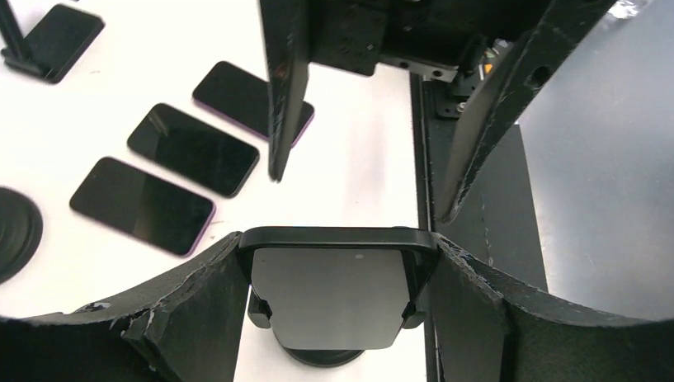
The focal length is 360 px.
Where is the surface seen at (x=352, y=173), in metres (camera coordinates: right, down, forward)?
(0.019, -0.021, 0.436)

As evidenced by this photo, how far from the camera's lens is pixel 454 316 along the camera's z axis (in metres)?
0.107

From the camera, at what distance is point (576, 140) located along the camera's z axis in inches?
18.84

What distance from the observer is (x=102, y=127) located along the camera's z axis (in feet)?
1.427

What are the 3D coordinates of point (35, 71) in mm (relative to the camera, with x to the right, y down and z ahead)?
(-370, -147, 444)

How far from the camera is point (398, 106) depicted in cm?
47.6

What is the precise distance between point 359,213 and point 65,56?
1.382 ft

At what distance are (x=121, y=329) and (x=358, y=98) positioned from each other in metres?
0.445

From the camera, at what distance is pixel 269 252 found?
12.3 centimetres

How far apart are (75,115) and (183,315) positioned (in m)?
0.470

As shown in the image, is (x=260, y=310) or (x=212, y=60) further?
(x=212, y=60)

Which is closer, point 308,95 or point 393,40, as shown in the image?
point 393,40

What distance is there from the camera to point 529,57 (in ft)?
0.471

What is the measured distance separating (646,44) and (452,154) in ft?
1.955

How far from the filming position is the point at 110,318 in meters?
0.062

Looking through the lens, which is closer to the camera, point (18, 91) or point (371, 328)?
point (371, 328)

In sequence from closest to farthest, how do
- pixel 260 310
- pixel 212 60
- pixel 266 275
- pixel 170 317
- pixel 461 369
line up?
pixel 170 317 → pixel 461 369 → pixel 266 275 → pixel 260 310 → pixel 212 60

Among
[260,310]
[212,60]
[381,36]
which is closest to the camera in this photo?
[260,310]

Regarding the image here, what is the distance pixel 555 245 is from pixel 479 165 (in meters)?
0.329

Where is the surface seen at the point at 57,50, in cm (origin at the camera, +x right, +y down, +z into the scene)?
(-35.6, -17.9, 46.0)

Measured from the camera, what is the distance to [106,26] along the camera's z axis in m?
0.489

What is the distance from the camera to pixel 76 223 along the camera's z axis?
39.1 cm

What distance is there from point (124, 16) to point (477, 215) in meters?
0.538
